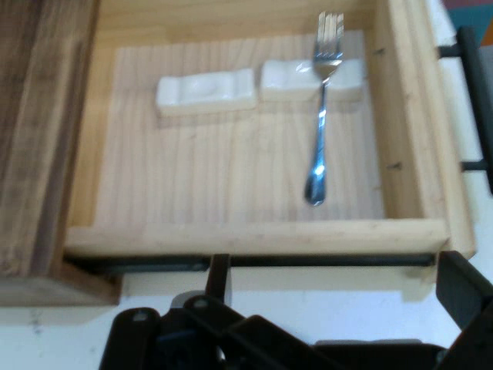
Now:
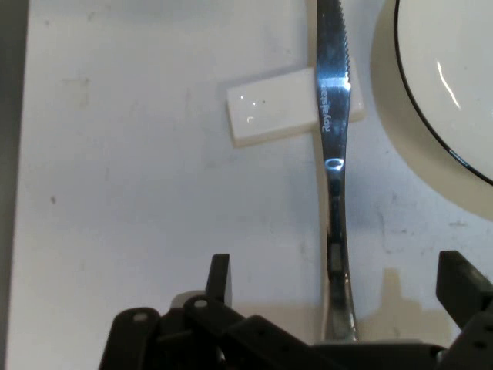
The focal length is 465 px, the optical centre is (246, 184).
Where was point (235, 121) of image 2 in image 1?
out of view
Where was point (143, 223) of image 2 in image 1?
out of view
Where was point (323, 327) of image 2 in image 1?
out of view
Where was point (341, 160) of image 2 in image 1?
out of view
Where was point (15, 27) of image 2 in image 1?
out of view
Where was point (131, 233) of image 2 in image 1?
out of view
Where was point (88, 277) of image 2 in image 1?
out of view
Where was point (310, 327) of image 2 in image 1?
out of view
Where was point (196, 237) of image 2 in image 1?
out of view
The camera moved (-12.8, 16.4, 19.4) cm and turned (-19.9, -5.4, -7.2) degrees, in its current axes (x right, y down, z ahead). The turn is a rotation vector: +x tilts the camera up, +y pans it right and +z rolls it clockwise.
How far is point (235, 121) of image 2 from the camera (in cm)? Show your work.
Match in image 1: out of view, so can't triangulate
Depth by eye ~ 26.7 cm
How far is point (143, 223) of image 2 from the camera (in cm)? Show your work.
Match in image 1: out of view, so can't triangulate
Depth by eye ~ 28.4 cm
